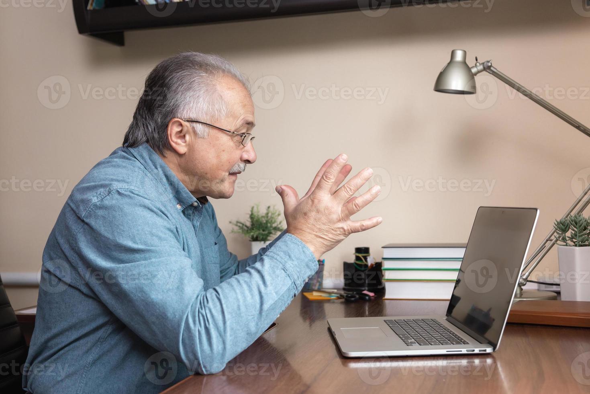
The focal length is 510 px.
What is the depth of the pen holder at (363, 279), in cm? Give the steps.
Edges: (343, 276), (383, 276)
Real size ≈ 12.7 cm
Size in pixels = 383 − 343 = 40 px
Depth = focal length × real size ÷ size in pixels = 510 × 12.7 ÷ 40 = 161.9 cm
